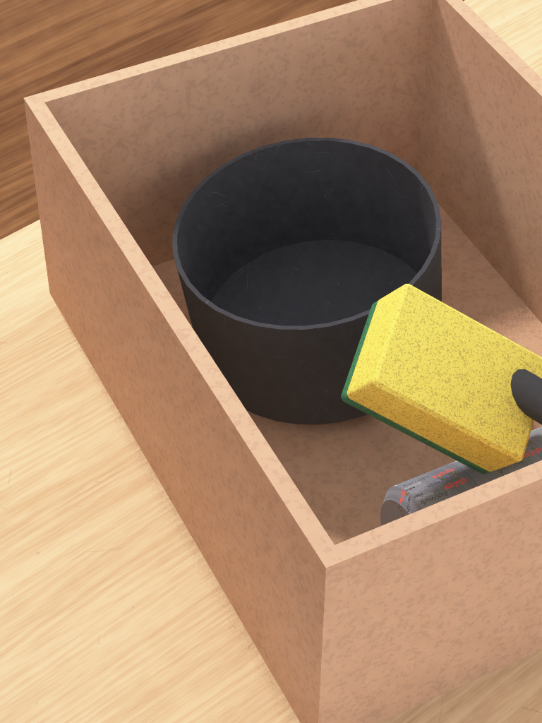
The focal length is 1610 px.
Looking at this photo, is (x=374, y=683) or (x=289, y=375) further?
(x=289, y=375)

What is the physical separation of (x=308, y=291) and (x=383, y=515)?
0.709 ft

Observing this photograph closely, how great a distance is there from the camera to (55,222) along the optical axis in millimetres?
1037

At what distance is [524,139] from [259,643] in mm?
370

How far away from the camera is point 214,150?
3.587 feet

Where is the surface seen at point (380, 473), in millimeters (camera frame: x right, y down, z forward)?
(69, 70, 1013)

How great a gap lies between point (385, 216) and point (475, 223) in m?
0.085

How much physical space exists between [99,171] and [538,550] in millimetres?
400

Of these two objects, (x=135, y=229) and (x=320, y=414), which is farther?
(x=135, y=229)

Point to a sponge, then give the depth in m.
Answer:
(441,380), 0.873 m

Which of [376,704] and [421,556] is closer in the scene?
[421,556]

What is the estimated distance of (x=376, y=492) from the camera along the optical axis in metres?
1.003

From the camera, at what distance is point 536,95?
3.320 feet

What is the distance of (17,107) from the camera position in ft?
5.026

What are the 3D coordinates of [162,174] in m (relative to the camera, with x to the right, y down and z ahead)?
(-0.073, -0.126, 1.086)

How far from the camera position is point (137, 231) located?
111.1 cm

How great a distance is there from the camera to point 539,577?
2.844ft

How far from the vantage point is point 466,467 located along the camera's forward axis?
923 millimetres
